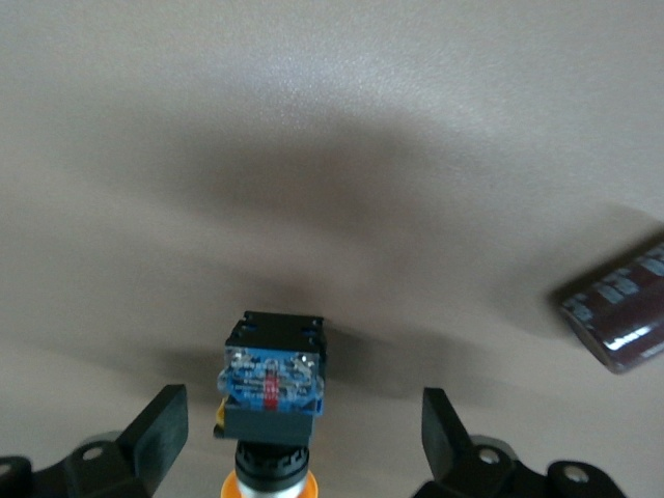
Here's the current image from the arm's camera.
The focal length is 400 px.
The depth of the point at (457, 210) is 146 millimeters.
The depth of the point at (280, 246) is 152 millimeters.
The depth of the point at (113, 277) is 158 millimeters.
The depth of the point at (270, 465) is 148 millimeters.
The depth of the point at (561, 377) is 163 millimeters.
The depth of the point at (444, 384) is 166 millimeters.
